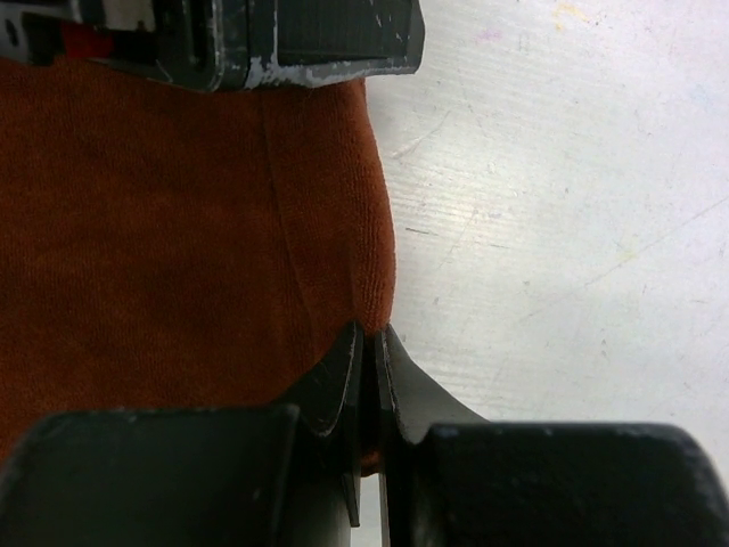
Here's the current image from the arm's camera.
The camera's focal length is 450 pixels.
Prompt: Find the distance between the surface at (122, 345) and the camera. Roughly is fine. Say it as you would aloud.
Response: Sixteen centimetres.

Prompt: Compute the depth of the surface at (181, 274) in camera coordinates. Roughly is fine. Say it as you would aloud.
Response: Sixteen centimetres.

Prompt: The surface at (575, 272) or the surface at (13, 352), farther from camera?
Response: The surface at (575, 272).

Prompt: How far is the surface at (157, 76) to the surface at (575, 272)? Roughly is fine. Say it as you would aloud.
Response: Seventeen centimetres.

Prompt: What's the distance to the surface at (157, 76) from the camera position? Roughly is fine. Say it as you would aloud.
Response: Seven centimetres.

